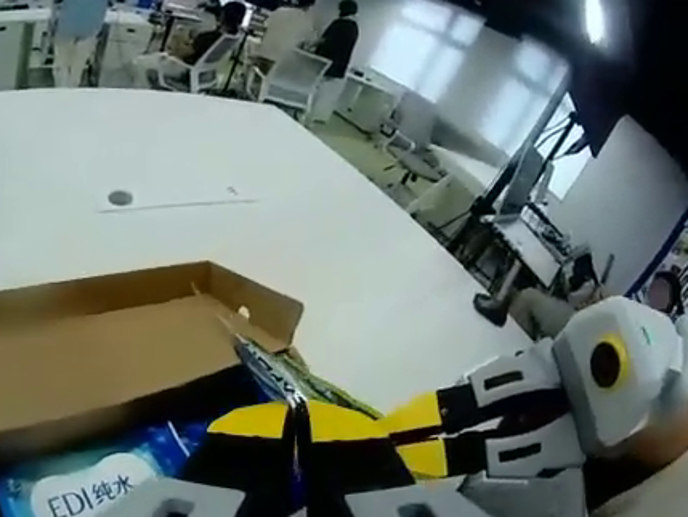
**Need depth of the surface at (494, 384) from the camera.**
I'd estimate 166 millimeters.

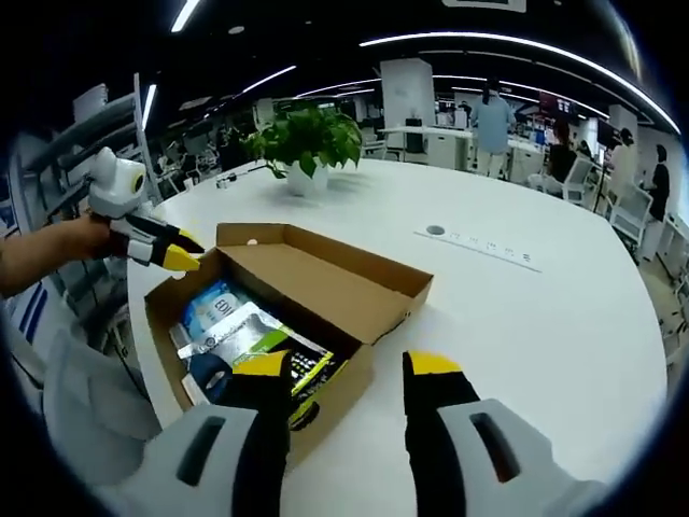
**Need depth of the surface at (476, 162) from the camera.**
I'd estimate 2249 millimeters.

